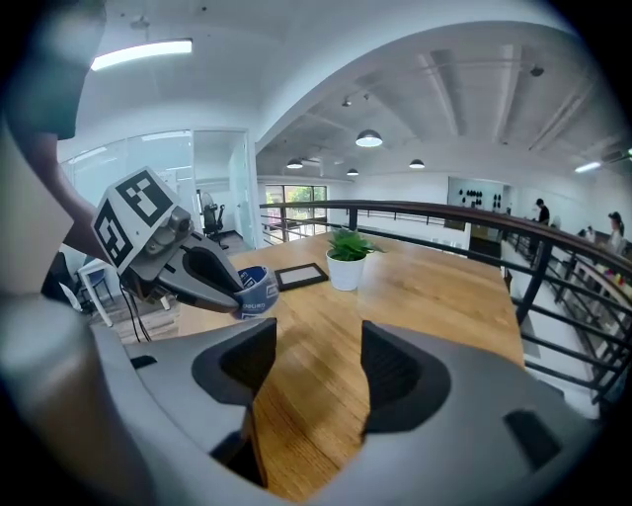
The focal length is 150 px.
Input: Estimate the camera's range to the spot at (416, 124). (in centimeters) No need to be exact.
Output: 302
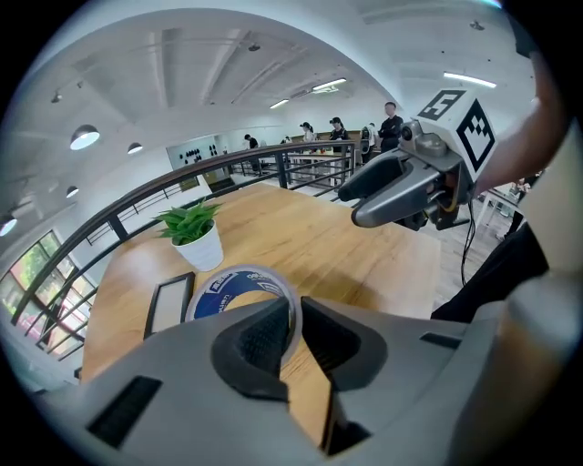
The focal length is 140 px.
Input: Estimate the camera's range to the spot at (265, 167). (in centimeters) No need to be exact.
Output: 395
